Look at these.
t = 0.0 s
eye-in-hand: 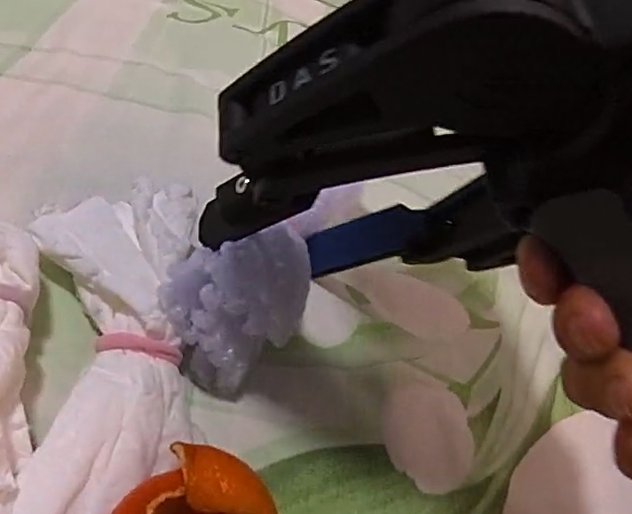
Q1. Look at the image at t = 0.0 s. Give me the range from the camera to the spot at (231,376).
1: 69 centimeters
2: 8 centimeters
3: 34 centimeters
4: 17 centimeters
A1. 4: 17 centimeters

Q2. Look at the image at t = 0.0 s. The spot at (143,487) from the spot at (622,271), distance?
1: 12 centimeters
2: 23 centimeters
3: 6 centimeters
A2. 1: 12 centimeters

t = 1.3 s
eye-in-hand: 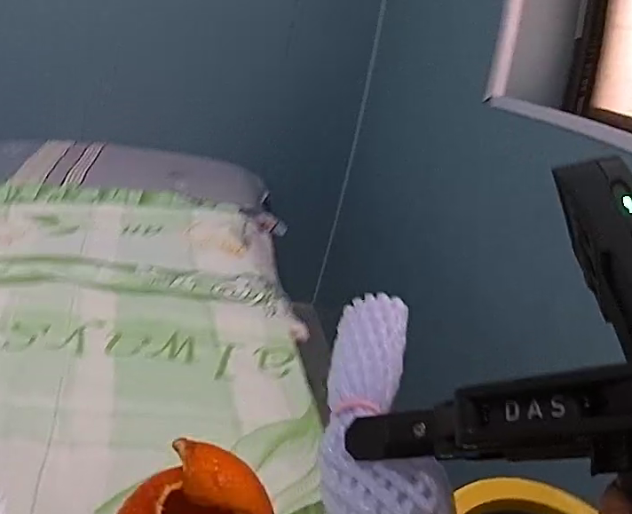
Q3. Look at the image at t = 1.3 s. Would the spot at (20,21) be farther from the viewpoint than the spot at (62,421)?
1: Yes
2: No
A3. 1: Yes

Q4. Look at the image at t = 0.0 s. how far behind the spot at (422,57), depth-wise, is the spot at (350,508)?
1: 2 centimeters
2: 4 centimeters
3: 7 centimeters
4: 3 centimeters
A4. 3: 7 centimeters

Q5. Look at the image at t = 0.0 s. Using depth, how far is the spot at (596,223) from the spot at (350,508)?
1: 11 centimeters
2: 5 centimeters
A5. 1: 11 centimeters

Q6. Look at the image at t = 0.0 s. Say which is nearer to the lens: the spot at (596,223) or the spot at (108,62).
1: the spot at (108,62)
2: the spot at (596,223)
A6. 2: the spot at (596,223)

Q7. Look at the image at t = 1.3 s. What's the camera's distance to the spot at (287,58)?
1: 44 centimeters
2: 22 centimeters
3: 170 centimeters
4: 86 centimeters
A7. 3: 170 centimeters

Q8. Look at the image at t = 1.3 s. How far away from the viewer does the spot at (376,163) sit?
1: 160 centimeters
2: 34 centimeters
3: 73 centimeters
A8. 1: 160 centimeters

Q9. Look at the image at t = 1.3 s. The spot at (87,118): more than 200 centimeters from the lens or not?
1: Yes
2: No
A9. 2: No

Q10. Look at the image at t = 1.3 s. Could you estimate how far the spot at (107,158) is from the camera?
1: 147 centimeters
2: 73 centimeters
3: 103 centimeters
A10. 1: 147 centimeters

